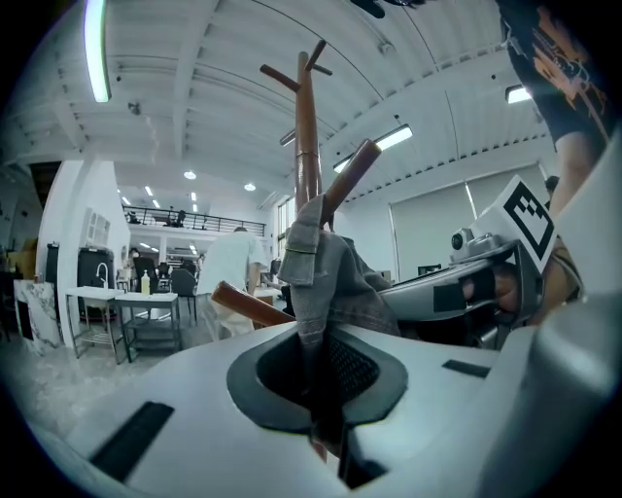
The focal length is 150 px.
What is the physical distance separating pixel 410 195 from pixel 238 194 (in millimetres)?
5105

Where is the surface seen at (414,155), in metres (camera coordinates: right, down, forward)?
(1.842, -1.670, 2.057)

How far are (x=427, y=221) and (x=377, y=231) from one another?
3.878ft

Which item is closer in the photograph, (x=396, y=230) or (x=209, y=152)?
(x=209, y=152)

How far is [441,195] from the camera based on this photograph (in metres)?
2.454

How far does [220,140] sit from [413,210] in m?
3.949

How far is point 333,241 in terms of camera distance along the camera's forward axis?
105 millimetres

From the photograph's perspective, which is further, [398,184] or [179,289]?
[398,184]

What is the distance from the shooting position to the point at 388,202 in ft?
10.555

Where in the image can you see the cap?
(326, 268)

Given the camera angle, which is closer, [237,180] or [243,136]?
[243,136]

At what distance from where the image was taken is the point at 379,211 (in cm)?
339.9

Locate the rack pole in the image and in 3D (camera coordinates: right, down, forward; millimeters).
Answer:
(307,126), at (-6, -170, 172)

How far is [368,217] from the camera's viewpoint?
362.0cm

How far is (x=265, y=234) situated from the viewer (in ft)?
21.348

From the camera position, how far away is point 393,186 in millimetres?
3065

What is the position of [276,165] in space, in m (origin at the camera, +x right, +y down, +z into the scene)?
(-0.640, -1.491, 2.419)

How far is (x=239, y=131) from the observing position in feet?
5.196

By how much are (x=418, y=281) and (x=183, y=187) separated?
5686 mm
